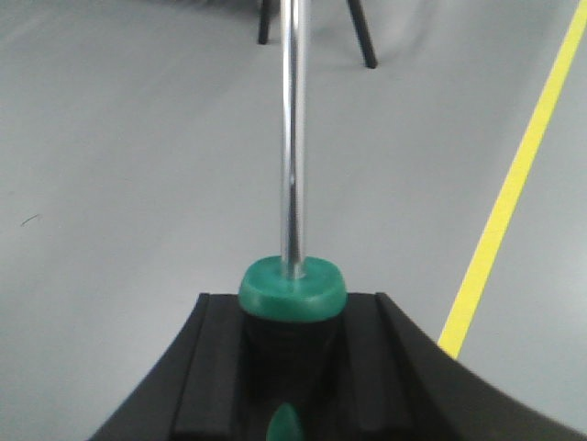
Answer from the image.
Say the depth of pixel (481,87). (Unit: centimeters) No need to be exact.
About 174cm from the camera.
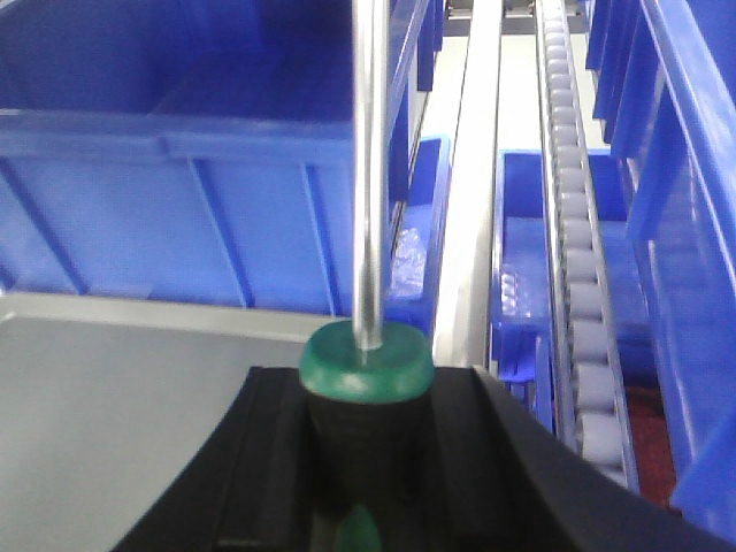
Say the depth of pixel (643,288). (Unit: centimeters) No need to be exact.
About 40cm from the camera.
